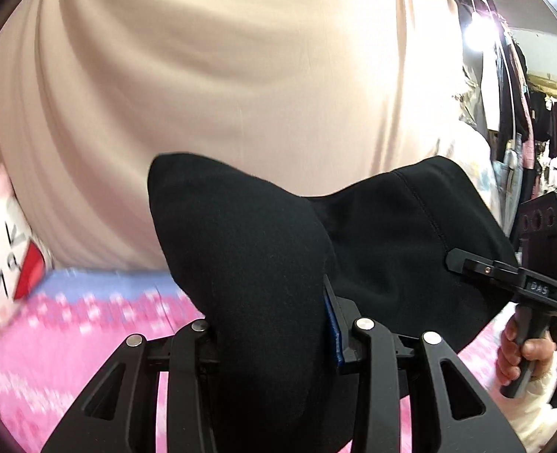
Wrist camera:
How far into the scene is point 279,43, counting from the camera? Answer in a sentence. The camera is separated from point 279,43 by 313 mm.
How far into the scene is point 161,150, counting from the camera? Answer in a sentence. The camera is separated from point 161,150 by 378 mm.
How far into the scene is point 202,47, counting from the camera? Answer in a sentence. The camera is separated from point 202,47 by 281 mm.
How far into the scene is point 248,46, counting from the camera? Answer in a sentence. The camera is separated from point 248,46 by 303 mm.
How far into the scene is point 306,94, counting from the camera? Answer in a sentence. The camera is separated from point 306,94 by 390 mm.
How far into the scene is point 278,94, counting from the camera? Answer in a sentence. The camera is separated from point 278,94 by 374 mm.
